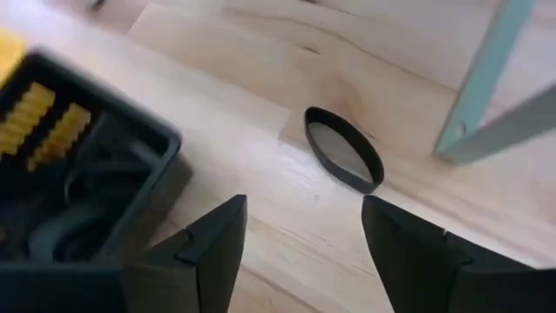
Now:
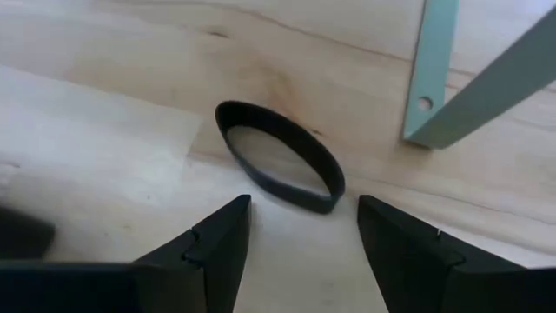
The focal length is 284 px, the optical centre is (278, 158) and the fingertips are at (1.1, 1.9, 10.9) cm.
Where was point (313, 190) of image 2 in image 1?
[361, 176]
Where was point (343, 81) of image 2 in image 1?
[400, 100]
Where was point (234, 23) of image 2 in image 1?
[323, 43]
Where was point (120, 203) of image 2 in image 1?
[232, 163]
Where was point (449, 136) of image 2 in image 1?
[471, 157]
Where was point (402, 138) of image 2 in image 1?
[435, 151]
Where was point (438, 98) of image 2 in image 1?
[471, 125]
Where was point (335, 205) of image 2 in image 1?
[375, 190]
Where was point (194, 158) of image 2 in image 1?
[282, 140]
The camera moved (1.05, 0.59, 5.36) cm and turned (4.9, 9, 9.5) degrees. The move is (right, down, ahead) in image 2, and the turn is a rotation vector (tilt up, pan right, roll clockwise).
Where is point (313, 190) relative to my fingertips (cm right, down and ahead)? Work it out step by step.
Match in image 1: (361, 176)
Lens distortion: small
With the camera's turn undone = (361, 176) rotated by (-4.9, -9, -9.5) degrees = (319, 189)
Disparity in x = 319 - 313 = 6 px, too small to triangulate
Depth by eye: about 11.6 cm
Right of the camera = (x - centre x) * depth / focal length = (313 - 278) * 11.6 / 284 = 1.4 cm
Down from the camera = (y - centre y) * depth / focal length = (190 - 158) * 11.6 / 284 = 1.3 cm
From the fingertips = (right, down, depth) - fingertips = (1.4, 1.3, 11.6) - (1.1, 1.9, 10.9) = (0.3, -0.6, 0.7) cm
Between the fingers? maybe
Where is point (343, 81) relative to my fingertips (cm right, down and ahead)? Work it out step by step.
Match in image 1: (400, 100)
Lens distortion: small
With the camera's turn undone = (400, 100) rotated by (-4.9, -9, -9.5) degrees = (340, 113)
Disparity in y = 113 - 81 = 32 px
Pixels from centre = 113 - 158 = -45 px
Depth = (focal length * move down - pixels from centre * move ahead) / disparity = (284 * 0.59 - (-45) * 5.36) / 32 = (167.56 - (-241.2)) / 32 = 408.76 / 32 = 12.8 cm
Right of the camera = (x - centre x) * depth / focal length = (343 - 278) * 12.8 / 284 = 2.9 cm
Down from the camera = (y - centre y) * depth / focal length = (81 - 158) * 12.8 / 284 = -3.5 cm
From the fingertips = (right, down, depth) - fingertips = (2.9, -3.5, 12.8) - (1.1, 1.9, 10.9) = (1.8, -5.4, 1.9) cm
Between the fingers? no
